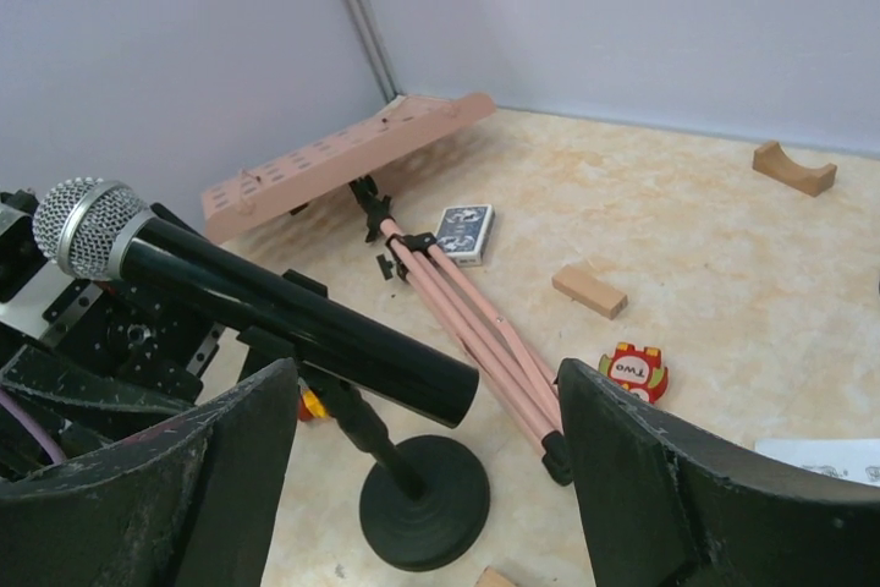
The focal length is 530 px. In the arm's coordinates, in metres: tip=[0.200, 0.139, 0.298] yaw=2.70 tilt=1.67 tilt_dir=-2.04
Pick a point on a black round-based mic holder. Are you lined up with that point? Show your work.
Black round-based mic holder: at (422, 531)
Spot straight below the gripper: below the image
Offset right in the image ~ -0.096 m
Offset up in the image ~ 0.076 m
Image right, in the arm's axes = (cos(yaw), sin(yaw)) = (cos(2.70), sin(2.70)) = (-0.904, 0.427)
Image up, in the arm's axes = (-sin(yaw), cos(yaw)) = (-0.427, -0.904)
Move = offset right * image right + offset up * image up = -0.096 * (-0.904, 0.427) + 0.076 * (-0.427, -0.904) = (0.054, -0.110) m
New position = tip + move = (0.200, 0.139) + (0.054, -0.110) = (0.254, 0.029) m
Length of the move = sqrt(0.054**2 + (-0.110)**2) = 0.123 m
Lined up (within 0.02 m)? 0.123 >= 0.02, so no
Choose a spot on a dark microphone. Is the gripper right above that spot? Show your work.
Dark microphone: at (98, 232)
Spot straight below the gripper: below the image
Offset right in the image ~ -0.160 m
Offset up in the image ~ 0.106 m
Image right, in the arm's axes = (cos(yaw), sin(yaw)) = (cos(2.70), sin(2.70)) = (-0.904, 0.427)
Image up, in the arm's axes = (-sin(yaw), cos(yaw)) = (-0.427, -0.904)
Move = offset right * image right + offset up * image up = -0.160 * (-0.904, 0.427) + 0.106 * (-0.427, -0.904) = (0.099, -0.164) m
New position = tip + move = (0.200, 0.139) + (0.099, -0.164) = (0.299, -0.025) m
Length of the move = sqrt(0.099**2 + (-0.164)**2) = 0.192 m
Lined up (within 0.02 m)? 0.192 >= 0.02, so no
